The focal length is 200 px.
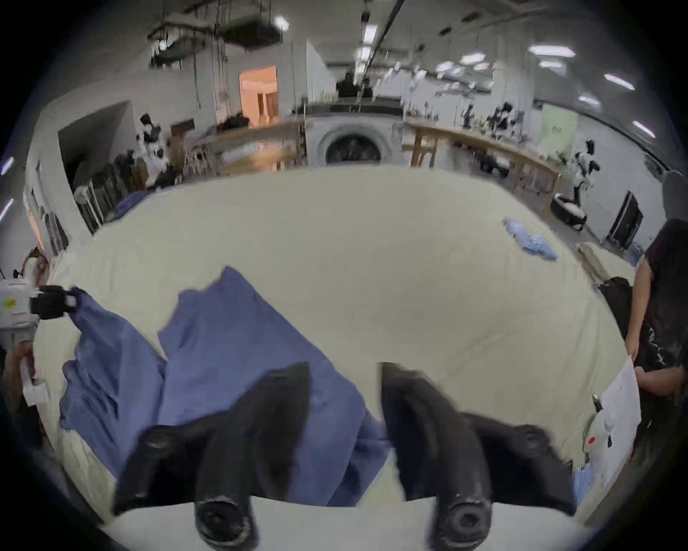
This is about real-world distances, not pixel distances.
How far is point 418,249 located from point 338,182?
0.363 metres

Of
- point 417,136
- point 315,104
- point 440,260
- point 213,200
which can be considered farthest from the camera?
point 417,136

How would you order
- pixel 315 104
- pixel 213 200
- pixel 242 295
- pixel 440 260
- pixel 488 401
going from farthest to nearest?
pixel 315 104 → pixel 213 200 → pixel 440 260 → pixel 242 295 → pixel 488 401

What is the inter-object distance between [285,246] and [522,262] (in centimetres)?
47.3

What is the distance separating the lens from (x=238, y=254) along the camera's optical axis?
325 millimetres

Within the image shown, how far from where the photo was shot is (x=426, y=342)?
213mm

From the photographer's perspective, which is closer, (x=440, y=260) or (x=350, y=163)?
(x=440, y=260)

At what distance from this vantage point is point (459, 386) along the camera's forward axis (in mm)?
173

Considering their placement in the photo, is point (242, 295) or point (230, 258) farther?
point (230, 258)

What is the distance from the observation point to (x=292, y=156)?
1387 millimetres

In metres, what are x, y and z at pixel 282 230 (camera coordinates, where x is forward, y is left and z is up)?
(0.376, 0.118, 0.087)

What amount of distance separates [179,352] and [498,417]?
0.378 metres

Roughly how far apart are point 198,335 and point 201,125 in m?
6.426

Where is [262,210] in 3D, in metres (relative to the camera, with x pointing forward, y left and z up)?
(0.442, 0.191, 0.154)

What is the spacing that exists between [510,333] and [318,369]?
0.254 meters

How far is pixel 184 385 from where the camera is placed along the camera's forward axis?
0.161 meters

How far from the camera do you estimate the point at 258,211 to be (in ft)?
1.440

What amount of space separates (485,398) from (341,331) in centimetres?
18.3

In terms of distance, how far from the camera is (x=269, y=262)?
0.309 meters

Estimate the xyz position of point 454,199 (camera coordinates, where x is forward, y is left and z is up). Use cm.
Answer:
(50.1, -31.7, 21.5)

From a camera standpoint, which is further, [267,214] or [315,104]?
[315,104]

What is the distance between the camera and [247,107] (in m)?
4.195

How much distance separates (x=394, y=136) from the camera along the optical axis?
100.2 centimetres
